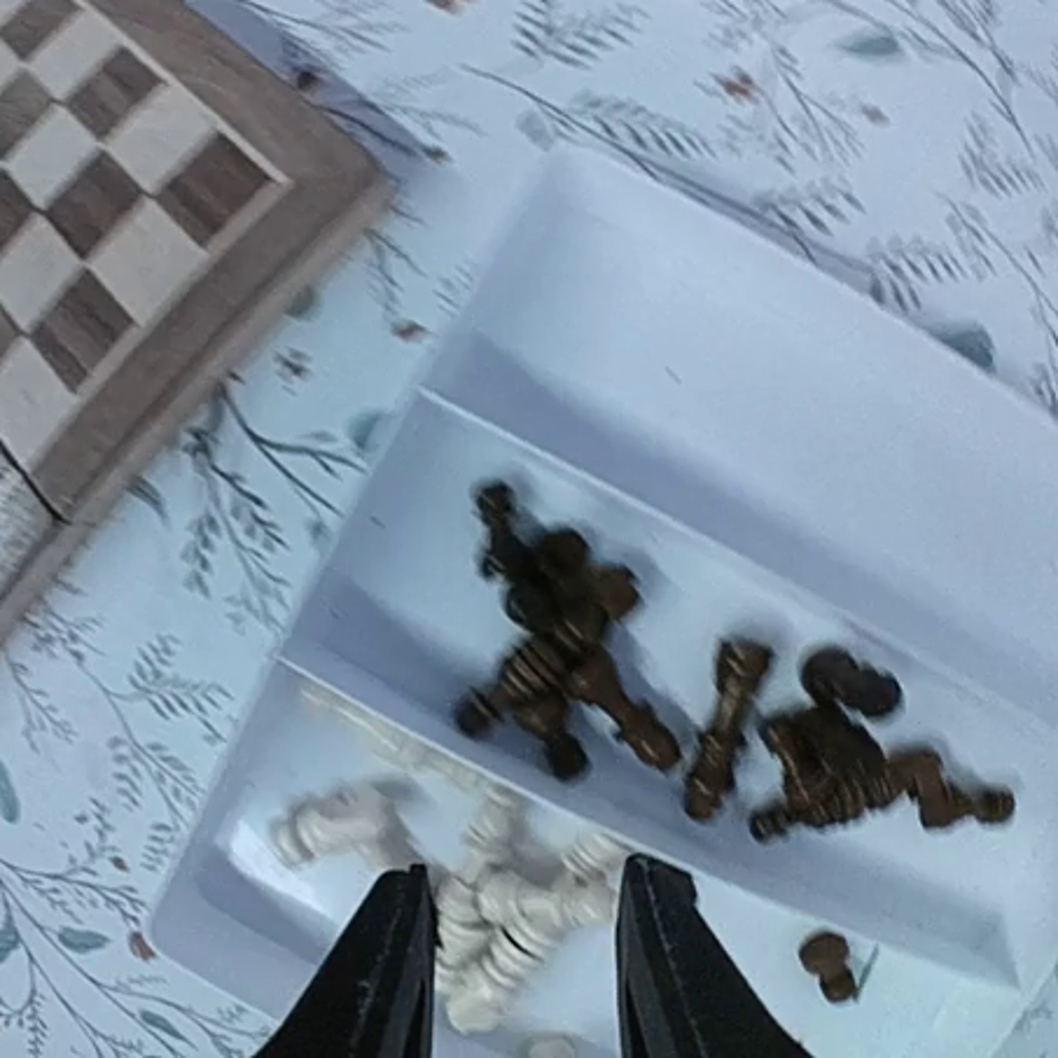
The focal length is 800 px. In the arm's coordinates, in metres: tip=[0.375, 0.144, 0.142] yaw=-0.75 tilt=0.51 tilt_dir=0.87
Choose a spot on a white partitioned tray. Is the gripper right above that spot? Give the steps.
White partitioned tray: pixel (804, 475)
Where the gripper would land: (529, 712)
Offset right in the image ≈ 0.084 m
Offset up in the image ≈ 0.065 m
Image right, in the arm's axes = (cos(yaw), sin(yaw)) = (cos(-0.75), sin(-0.75)) = (0.732, -0.682)
Image up, in the arm's axes = (-sin(yaw), cos(yaw)) = (0.682, 0.732)
Move = offset right × image right + offset up × image up = 0.084 × (0.732, -0.682) + 0.065 × (0.682, 0.732) = (0.106, -0.010) m
Goal = tip + move = (0.375, 0.144) + (0.106, -0.010) = (0.481, 0.134) m
Length of the move = √(0.106² + (-0.010)²) = 0.106 m
Lined up (within 0.02 m)? 0.106 ≥ 0.02, so no
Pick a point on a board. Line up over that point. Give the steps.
Board: pixel (47, 204)
Where the gripper would land: (529, 712)
Offset right in the image ≈ -0.154 m
Offset up in the image ≈ 0.159 m
Image right, in the arm's axes = (cos(yaw), sin(yaw)) = (cos(-0.75), sin(-0.75)) = (0.732, -0.682)
Image up, in the arm's axes = (-sin(yaw), cos(yaw)) = (0.682, 0.732)
Move = offset right × image right + offset up × image up = -0.154 × (0.732, -0.682) + 0.159 × (0.682, 0.732) = (-0.004, 0.221) m
Goal = tip + move = (0.375, 0.144) + (-0.004, 0.221) = (0.371, 0.365) m
Length of the move = √((-0.004)² + 0.221²) = 0.221 m
Lined up to begin with (within 0.02 m)? 0.221 ≥ 0.02, so no
